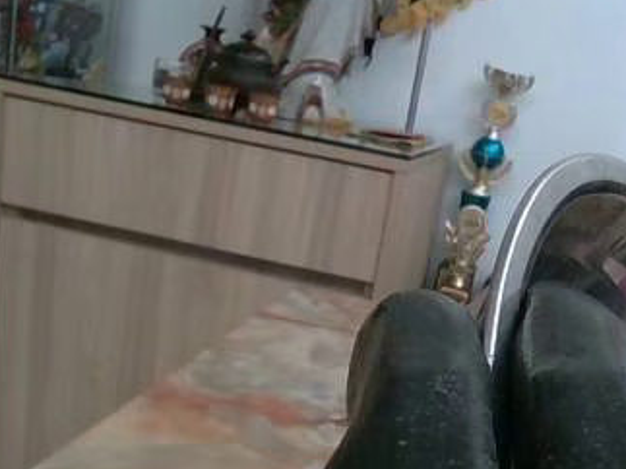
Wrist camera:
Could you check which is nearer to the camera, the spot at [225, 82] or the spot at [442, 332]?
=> spot at [442, 332]
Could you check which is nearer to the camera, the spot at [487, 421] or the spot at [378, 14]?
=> spot at [487, 421]
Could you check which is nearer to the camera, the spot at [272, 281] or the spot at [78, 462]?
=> spot at [78, 462]
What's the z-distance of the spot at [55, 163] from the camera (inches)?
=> 44.3
